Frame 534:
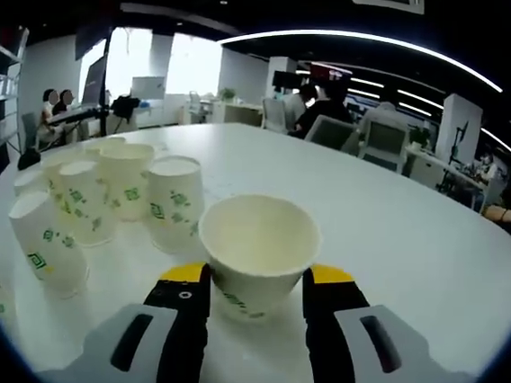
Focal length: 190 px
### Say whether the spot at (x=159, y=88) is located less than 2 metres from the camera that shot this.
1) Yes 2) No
2

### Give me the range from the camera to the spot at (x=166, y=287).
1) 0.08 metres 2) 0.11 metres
1

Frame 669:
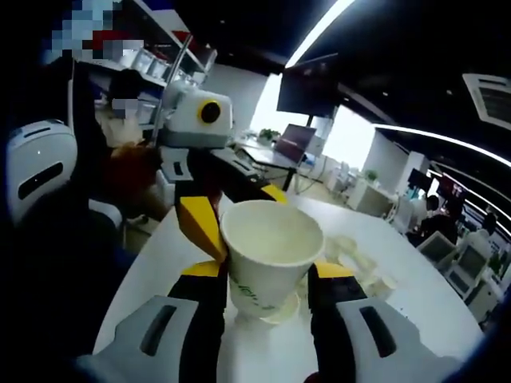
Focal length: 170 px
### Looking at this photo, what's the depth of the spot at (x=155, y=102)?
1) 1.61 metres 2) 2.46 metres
1

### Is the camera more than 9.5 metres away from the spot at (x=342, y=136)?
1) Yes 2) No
2

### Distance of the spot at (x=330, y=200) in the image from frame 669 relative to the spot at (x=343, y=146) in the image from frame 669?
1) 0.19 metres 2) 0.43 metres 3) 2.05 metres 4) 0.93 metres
3

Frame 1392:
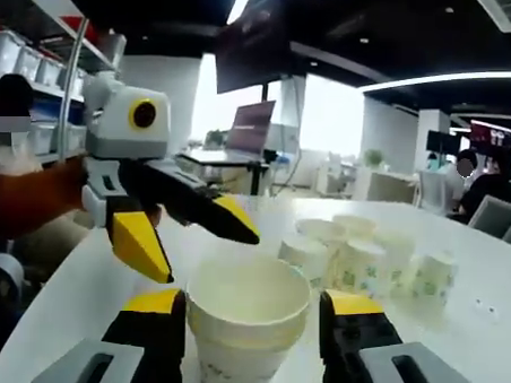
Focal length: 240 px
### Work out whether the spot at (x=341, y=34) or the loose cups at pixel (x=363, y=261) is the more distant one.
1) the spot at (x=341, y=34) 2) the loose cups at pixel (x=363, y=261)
1

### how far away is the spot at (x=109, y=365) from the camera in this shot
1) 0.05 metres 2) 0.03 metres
1

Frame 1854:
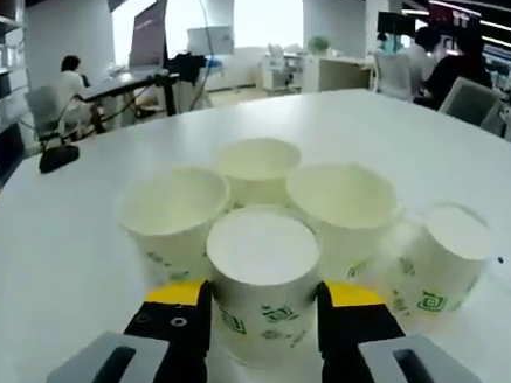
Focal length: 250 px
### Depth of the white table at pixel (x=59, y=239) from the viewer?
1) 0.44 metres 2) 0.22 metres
2

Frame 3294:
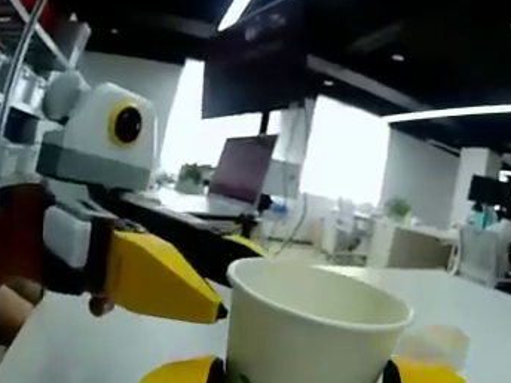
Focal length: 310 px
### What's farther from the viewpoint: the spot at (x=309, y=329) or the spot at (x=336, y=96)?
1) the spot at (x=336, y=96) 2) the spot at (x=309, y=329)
1

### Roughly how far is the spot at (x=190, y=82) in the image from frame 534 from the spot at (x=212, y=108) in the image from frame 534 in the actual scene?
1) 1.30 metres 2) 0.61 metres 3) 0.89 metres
1

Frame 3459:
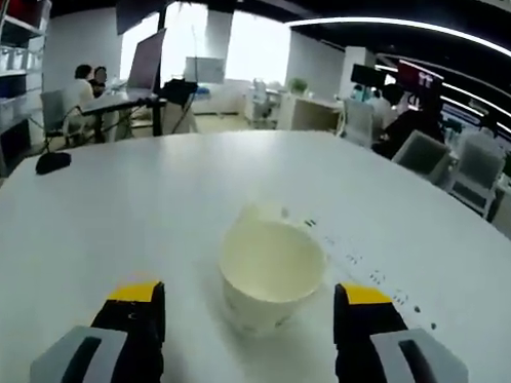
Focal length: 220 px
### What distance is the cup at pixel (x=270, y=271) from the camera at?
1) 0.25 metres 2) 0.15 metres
2

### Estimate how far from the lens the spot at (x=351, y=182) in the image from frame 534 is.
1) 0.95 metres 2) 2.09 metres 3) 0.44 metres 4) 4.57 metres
3

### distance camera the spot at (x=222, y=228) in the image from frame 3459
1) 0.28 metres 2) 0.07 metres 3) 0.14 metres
1

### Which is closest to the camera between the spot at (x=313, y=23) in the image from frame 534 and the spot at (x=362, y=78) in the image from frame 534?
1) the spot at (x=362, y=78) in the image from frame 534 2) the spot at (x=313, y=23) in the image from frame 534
2

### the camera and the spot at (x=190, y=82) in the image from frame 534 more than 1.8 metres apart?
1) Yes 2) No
1

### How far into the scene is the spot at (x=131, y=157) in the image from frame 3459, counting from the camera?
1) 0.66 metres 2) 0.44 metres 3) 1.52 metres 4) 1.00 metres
2

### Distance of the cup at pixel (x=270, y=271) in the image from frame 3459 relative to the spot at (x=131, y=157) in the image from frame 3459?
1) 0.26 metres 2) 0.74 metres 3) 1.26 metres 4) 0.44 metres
4

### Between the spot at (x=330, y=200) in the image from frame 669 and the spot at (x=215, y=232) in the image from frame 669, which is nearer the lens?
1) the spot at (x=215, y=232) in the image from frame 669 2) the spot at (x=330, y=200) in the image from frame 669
1

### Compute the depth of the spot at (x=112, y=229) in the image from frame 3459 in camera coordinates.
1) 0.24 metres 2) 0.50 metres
1

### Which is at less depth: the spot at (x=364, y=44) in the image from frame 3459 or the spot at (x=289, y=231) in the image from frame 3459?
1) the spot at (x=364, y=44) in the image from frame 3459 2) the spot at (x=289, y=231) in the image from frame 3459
2

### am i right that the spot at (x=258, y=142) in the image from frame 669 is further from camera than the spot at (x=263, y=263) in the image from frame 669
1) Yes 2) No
1

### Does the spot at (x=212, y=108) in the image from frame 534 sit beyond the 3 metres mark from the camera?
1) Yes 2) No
1

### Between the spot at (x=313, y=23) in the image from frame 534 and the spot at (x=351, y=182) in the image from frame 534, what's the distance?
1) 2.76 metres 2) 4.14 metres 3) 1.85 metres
2

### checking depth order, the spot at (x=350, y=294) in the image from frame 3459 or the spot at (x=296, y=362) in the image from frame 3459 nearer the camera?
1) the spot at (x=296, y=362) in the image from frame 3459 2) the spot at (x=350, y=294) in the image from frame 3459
2

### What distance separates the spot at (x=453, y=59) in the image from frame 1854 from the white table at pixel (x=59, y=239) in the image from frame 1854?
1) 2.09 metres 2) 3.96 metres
1

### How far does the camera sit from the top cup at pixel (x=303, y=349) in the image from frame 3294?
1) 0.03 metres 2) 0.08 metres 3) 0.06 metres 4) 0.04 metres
2

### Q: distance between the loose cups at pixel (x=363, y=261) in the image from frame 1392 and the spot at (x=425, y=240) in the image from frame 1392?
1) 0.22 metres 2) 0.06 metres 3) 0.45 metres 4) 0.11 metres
3

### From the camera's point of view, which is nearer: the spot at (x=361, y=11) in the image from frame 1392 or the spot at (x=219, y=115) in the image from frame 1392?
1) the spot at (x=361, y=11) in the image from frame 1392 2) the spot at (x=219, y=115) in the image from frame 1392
1

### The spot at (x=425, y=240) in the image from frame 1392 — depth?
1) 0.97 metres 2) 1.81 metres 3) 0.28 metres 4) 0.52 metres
4

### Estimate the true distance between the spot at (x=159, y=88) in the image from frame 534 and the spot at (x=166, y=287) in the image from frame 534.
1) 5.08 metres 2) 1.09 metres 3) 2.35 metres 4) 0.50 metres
1

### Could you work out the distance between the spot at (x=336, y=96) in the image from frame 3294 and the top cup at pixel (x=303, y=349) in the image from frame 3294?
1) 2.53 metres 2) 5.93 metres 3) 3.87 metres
2

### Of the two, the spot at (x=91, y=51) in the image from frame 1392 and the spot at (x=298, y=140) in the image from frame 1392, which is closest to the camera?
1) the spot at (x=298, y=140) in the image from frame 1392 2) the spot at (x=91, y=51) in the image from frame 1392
2

